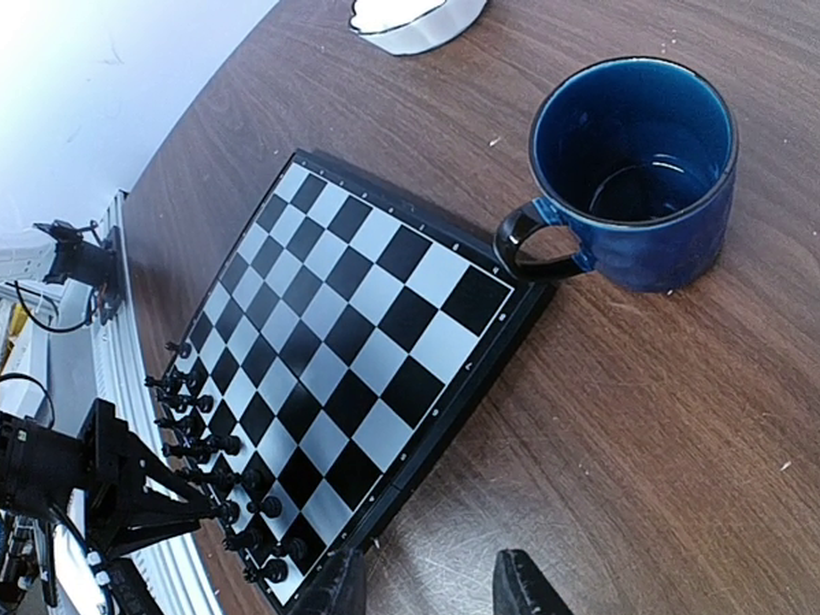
What left-right and up-down translation of the end effector aligns it with the white scalloped bowl @ (446, 21), leaving depth alone?
Answer:
Right: 1.8 centimetres, up: 18.7 centimetres
in the cam frame, jaws up or down toward the dark blue mug @ (635, 137)
Answer:
Up
aim check on the board @ (355, 325), tolerance 4.2 centimetres
Yes or no?
Answer:
No
